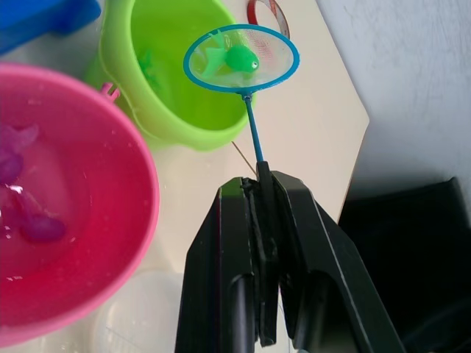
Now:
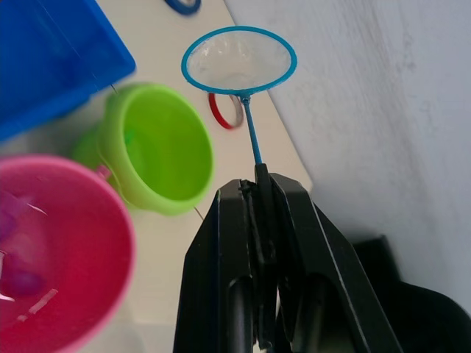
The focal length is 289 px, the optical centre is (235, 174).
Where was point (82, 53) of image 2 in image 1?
out of view
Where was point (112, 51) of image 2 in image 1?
out of view
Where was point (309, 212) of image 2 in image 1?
on the gripper
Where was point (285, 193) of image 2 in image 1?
on the gripper
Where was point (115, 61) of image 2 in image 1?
out of view
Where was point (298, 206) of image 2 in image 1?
on the gripper
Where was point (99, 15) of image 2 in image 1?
out of view
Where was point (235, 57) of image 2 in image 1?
out of view
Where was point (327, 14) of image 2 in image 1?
out of view
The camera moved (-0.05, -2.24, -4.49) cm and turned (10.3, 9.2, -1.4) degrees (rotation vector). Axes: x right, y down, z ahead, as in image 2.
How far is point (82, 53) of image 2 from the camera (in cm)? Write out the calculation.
In image 1: out of view, so can't triangulate
Depth ~ 29.0 cm
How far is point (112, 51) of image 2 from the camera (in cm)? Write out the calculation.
In image 1: out of view, so can't triangulate
Depth ~ 28.6 cm
